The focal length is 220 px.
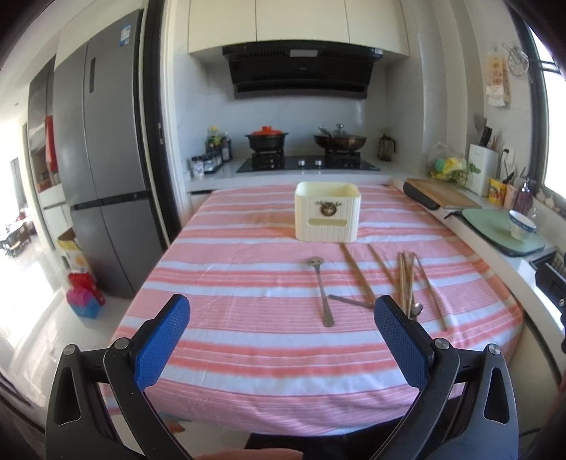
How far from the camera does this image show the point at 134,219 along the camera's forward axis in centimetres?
99.7

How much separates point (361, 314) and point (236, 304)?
0.220 meters

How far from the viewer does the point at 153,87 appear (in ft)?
2.182

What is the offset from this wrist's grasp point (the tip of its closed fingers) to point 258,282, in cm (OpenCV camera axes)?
(-4.5, 6.0, 29.6)

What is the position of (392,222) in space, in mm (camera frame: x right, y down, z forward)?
(351, -37, 623)

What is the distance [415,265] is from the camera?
1.433ft

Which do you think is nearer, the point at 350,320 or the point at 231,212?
the point at 350,320

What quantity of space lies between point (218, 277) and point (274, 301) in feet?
0.451

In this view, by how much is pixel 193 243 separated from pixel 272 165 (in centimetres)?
72.3

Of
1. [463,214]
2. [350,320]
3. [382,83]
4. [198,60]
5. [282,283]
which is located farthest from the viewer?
[382,83]

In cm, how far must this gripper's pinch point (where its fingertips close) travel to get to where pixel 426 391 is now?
10.0

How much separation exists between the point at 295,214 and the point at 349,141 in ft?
2.463

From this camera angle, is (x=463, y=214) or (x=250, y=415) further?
(x=463, y=214)

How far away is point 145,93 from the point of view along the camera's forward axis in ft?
2.216

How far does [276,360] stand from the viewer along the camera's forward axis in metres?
0.272

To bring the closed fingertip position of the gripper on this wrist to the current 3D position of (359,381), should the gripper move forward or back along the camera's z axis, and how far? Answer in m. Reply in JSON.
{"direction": "forward", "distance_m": 0.098}

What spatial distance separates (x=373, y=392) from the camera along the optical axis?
0.212m

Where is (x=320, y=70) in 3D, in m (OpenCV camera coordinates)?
(0.240, -0.991, 1.036)

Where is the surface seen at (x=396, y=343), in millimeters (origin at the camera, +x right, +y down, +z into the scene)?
(52, 49, 80)

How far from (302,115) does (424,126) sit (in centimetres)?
79.8

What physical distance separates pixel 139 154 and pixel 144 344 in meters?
1.069

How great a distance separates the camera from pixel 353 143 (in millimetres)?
1064

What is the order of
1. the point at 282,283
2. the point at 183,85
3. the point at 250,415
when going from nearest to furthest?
the point at 250,415
the point at 282,283
the point at 183,85

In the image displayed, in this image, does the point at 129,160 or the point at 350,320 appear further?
the point at 129,160

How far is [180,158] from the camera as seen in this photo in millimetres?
903

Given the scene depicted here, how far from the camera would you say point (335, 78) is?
107.4 cm

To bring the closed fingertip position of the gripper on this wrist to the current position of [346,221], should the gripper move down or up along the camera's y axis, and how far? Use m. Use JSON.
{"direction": "up", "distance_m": 0.067}
